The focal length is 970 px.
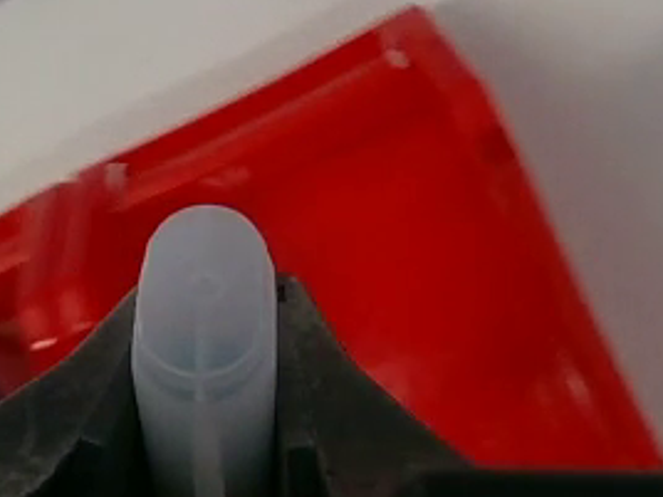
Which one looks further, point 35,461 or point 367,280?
point 367,280

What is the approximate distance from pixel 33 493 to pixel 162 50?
0.28 meters

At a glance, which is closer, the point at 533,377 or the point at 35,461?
the point at 35,461

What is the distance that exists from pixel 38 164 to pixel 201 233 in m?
0.24

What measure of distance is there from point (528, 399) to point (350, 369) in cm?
20.1

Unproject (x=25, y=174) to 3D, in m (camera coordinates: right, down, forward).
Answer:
(-0.106, -0.026, 0.330)

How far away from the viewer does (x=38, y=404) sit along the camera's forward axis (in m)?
0.09

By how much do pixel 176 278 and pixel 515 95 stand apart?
22.6 cm

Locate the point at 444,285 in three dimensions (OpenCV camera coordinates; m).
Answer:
(0.034, 0.011, 0.303)

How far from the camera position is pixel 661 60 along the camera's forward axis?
0.994ft

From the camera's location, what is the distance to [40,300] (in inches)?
9.73

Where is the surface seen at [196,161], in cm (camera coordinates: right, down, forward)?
(-4.0, -2.5, 28.1)

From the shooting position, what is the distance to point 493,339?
0.30 m

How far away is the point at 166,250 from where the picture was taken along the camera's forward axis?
104 mm

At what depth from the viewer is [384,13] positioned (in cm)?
31.6

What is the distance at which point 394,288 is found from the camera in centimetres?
30.6

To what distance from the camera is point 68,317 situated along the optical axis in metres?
0.24

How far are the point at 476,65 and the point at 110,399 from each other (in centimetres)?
23.8

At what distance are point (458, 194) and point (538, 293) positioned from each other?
76 millimetres

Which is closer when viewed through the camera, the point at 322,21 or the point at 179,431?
the point at 179,431

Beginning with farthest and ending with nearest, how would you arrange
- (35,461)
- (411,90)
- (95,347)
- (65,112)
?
(65,112)
(411,90)
(95,347)
(35,461)

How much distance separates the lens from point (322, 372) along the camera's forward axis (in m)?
0.10

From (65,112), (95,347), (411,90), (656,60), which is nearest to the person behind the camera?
(95,347)
